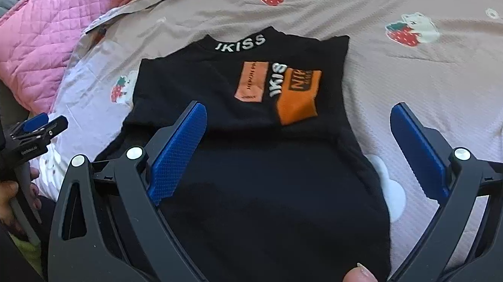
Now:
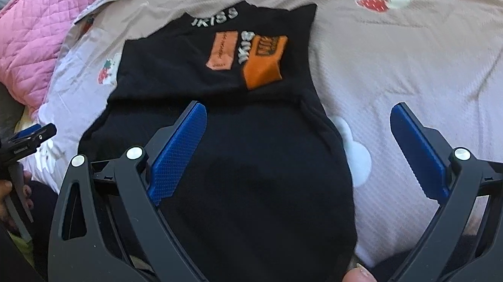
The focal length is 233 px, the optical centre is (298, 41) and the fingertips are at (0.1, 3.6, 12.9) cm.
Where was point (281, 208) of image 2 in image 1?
[320, 245]
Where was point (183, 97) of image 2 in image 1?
[210, 130]
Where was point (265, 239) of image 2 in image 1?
[300, 273]
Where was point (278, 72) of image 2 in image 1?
[313, 109]
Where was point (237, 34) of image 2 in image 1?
[268, 65]
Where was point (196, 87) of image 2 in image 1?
[224, 120]
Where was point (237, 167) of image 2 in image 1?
[275, 208]
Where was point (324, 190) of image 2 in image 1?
[364, 228]
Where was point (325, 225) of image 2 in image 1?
[363, 259]
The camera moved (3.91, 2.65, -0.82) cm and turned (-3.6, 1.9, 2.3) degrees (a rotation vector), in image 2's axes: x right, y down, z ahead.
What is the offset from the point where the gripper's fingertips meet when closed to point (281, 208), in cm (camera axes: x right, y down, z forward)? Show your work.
Match in image 1: (320, 245)
Lens distortion: too large to triangulate
Depth ~ 17.6 cm
Right of the camera ~ -1.5 cm
Down from the camera ~ 15.6 cm
Offset = (right, down, depth) - fingertips = (-1.5, 15.6, 17.6) - (0.1, 3.6, 12.9) = (-1.6, 12.0, 4.7) cm
Between the fingers? no
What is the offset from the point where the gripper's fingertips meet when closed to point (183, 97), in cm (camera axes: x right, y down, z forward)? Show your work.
Match in image 1: (210, 130)
Lens distortion: too large to triangulate
Depth ~ 28.5 cm
Right of the camera ~ -15.8 cm
Down from the camera ~ 7.7 cm
Offset = (right, down, depth) - fingertips = (-15.8, 7.7, 28.5) - (0.1, 3.6, 12.9) = (-15.9, 4.1, 15.6) cm
Between the fingers? no
